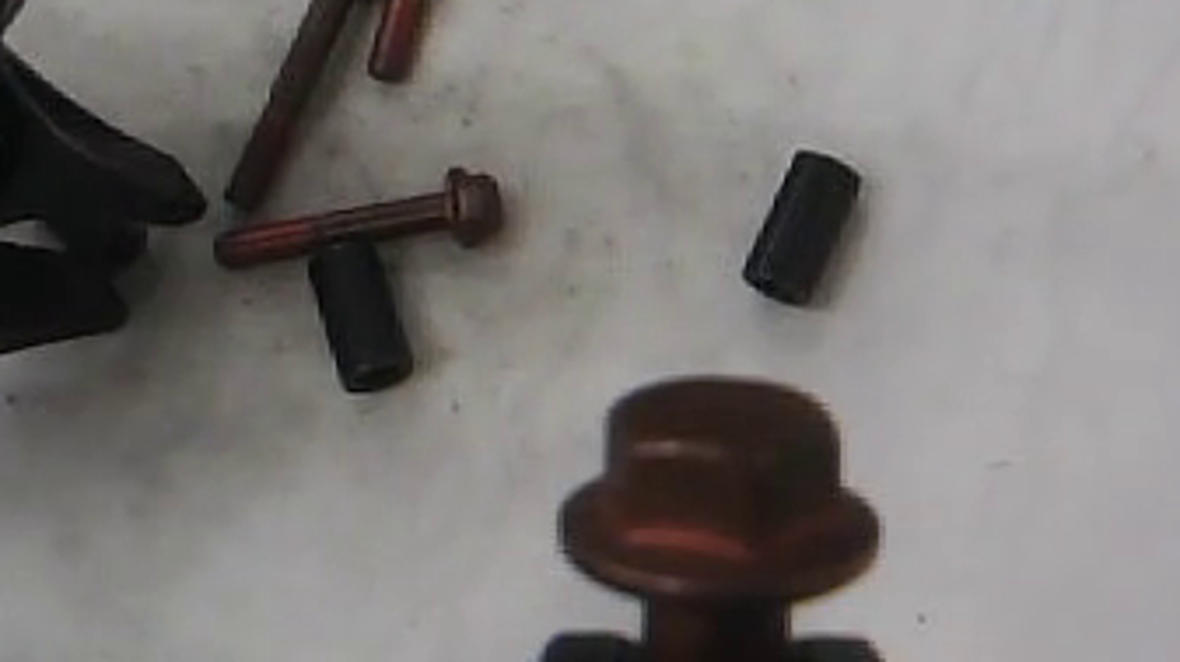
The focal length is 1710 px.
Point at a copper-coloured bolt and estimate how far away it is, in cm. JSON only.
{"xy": [463, 211], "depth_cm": 41.7}
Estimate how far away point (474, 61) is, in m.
0.446
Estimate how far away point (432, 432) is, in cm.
41.7
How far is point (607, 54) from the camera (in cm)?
44.0
